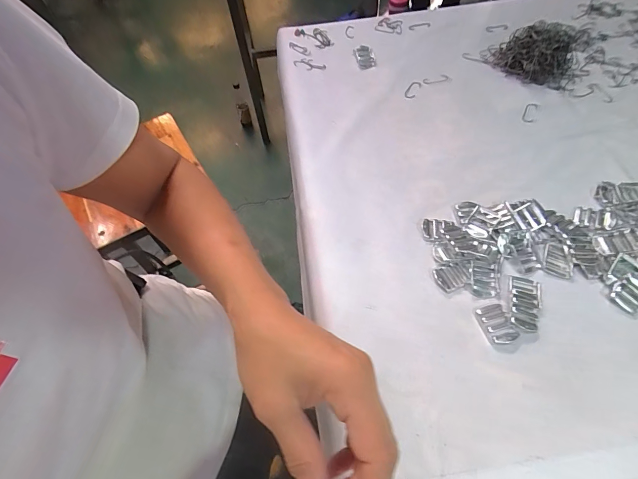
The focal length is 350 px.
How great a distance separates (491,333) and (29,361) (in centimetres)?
36.0

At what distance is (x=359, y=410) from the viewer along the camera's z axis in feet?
0.548

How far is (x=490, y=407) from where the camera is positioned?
31.6 cm

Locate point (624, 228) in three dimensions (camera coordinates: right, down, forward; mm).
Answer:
(350, -13, 401)

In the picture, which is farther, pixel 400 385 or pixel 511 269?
pixel 511 269

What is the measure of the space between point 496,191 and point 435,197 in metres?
0.076

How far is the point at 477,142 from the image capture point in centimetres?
48.0

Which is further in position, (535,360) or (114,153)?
(535,360)

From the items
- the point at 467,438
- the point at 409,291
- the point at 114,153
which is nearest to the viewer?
the point at 114,153

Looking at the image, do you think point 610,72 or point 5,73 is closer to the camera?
point 5,73

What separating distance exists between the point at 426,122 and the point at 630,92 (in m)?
0.325

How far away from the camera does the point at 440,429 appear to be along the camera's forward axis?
1.015 ft

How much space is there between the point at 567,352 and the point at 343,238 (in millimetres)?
250

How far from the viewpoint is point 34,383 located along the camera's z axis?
0.180 metres

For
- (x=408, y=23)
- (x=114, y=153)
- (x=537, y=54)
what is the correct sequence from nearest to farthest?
(x=114, y=153), (x=537, y=54), (x=408, y=23)

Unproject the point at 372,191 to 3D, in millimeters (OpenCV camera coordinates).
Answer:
(70, -64, 461)

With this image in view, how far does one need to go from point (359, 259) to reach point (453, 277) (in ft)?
0.340

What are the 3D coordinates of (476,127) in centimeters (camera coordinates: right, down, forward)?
(22.3, -15.8, 49.3)

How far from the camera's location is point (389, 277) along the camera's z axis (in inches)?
15.40

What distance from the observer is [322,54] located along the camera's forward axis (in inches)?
24.27

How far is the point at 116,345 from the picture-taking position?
233mm

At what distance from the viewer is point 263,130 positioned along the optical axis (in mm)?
1635

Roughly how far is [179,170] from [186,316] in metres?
0.160
